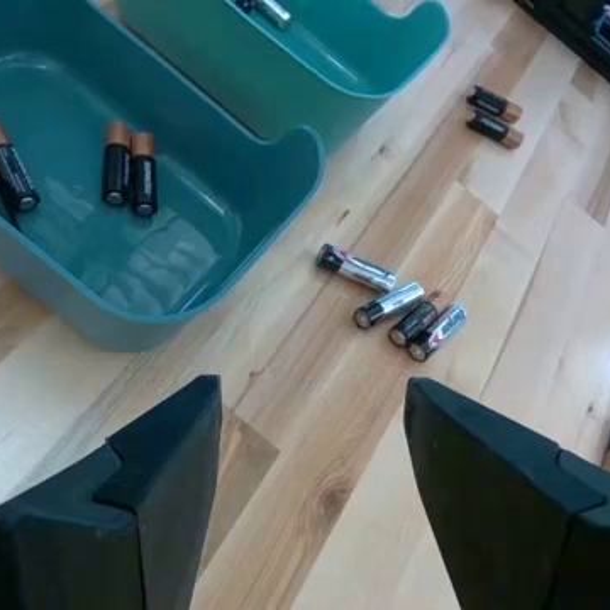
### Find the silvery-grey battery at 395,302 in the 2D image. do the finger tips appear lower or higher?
lower

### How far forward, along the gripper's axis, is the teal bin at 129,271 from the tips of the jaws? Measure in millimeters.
179mm

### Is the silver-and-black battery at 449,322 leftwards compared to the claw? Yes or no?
no

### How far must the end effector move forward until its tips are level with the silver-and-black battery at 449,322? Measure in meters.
0.220m

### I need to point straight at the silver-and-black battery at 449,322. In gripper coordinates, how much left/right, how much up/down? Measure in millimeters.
right by 102mm, then down by 67mm

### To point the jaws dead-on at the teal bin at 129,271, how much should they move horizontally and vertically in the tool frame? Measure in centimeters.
left by 8.3cm, then down by 2.3cm

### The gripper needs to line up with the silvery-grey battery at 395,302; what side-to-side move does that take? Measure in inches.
right by 2.6in

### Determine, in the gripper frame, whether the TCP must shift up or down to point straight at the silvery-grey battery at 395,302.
down

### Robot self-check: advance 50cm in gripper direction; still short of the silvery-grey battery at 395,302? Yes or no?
no

